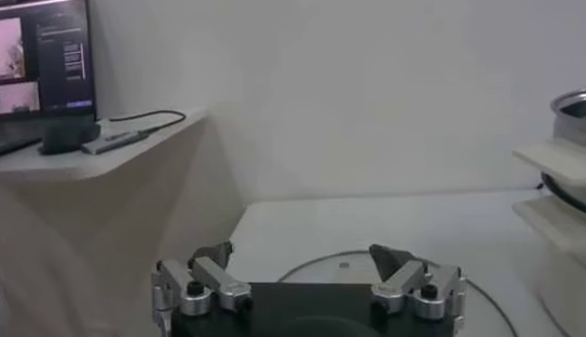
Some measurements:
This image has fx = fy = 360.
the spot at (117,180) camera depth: 800 mm
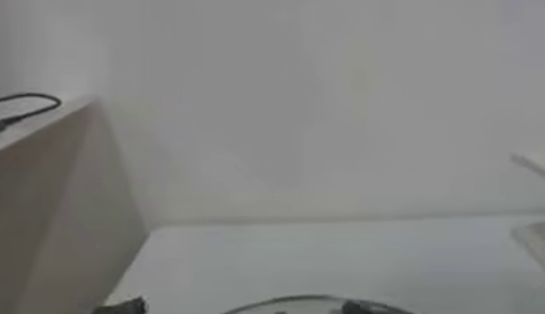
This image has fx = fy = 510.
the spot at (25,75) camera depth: 708 mm
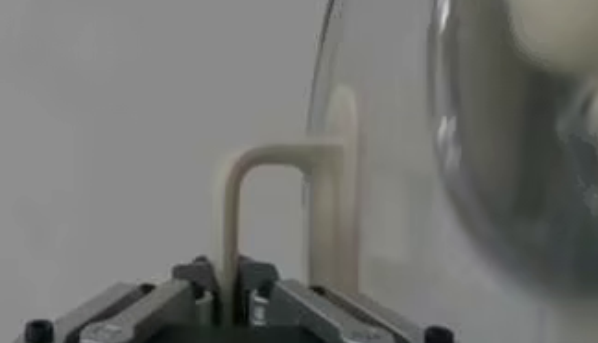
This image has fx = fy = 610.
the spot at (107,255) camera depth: 581 mm
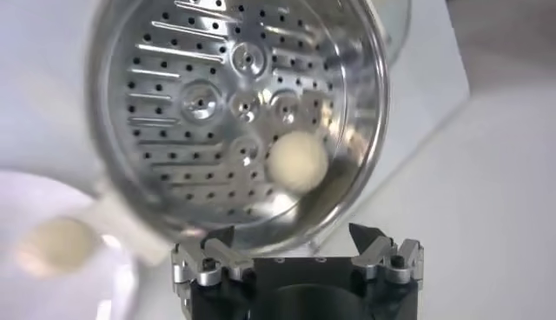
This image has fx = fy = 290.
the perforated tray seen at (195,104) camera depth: 306 mm
